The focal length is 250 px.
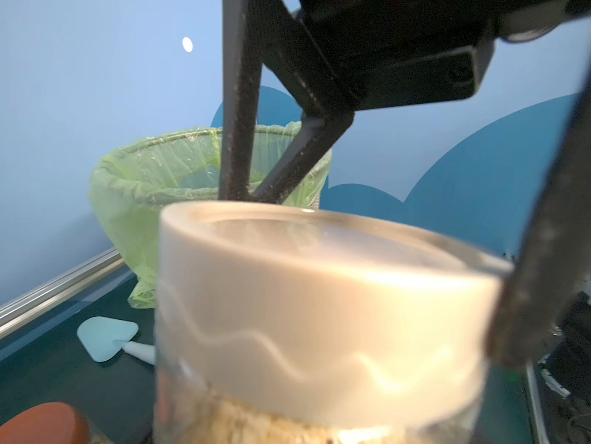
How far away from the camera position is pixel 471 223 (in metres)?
0.584

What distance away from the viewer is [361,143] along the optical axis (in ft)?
1.999

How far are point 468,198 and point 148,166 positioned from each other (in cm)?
63.2

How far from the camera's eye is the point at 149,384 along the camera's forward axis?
33.8 centimetres

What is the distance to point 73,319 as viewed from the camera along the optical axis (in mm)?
424

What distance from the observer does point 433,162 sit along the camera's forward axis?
1.860ft

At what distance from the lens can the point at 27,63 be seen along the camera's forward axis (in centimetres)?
35.9

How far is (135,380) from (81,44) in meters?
0.482

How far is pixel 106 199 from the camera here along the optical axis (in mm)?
217

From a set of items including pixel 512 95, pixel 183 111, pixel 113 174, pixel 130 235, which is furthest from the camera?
pixel 183 111

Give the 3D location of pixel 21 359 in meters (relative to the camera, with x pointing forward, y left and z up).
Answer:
(0.364, 0.416, -0.194)

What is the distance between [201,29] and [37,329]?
24.31 inches

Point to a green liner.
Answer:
(147,184)

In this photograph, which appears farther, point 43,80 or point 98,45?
point 98,45

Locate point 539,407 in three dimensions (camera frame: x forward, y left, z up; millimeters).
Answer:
(315, -331, -233)

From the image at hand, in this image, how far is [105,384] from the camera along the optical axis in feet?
1.106

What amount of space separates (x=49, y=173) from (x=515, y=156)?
2.739 ft

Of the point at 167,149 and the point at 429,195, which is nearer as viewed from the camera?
the point at 167,149
